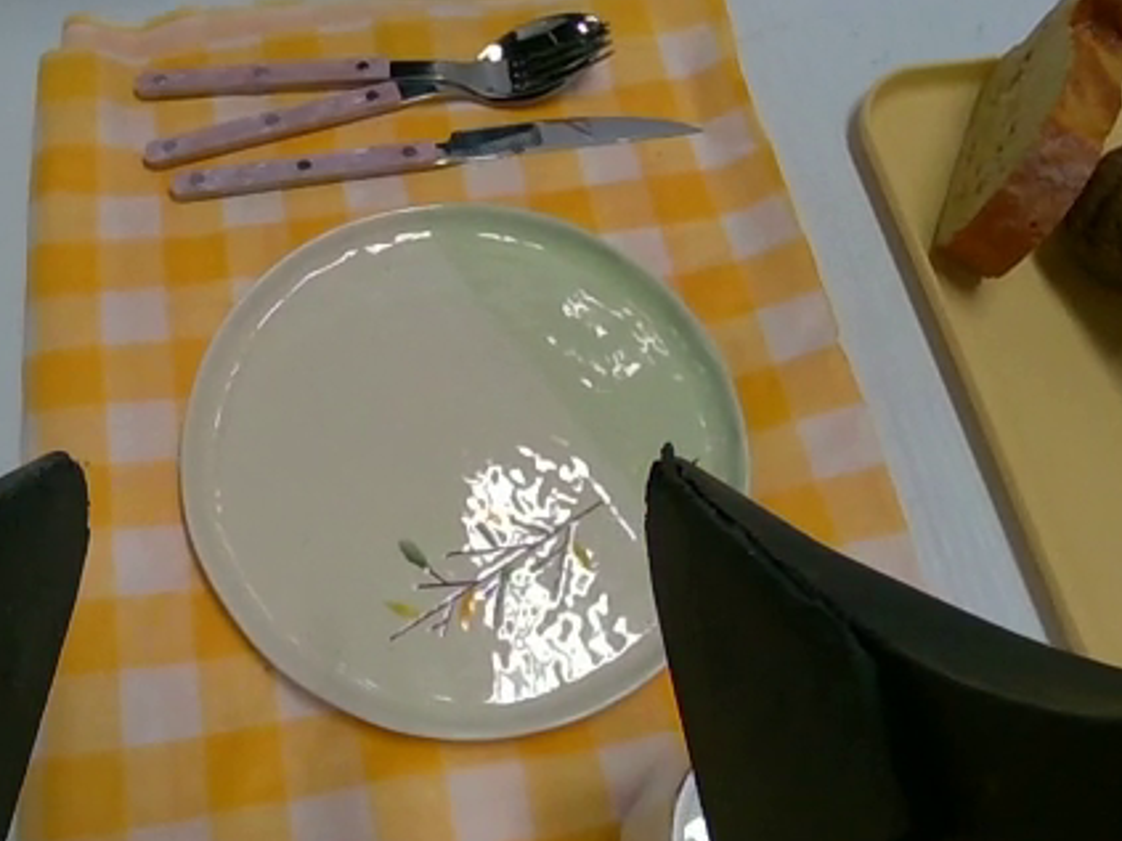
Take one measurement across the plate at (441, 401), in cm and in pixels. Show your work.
Real size ≈ 21.0 cm
Edges: (342, 706), (567, 223)
Apparent size = √((567 − 342)² + (706 − 223)²) = 533 px
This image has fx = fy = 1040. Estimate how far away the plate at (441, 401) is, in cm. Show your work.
Depth = focal length × real size / apparent size = 1040 × 21.0 / 533 = 41.0 cm
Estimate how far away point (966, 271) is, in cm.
43.1
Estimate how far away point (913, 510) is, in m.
0.387
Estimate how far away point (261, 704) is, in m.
0.351
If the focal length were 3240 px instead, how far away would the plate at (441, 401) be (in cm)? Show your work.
Depth = focal length × real size / apparent size = 3240 × 21.0 / 533 = 127.7 cm
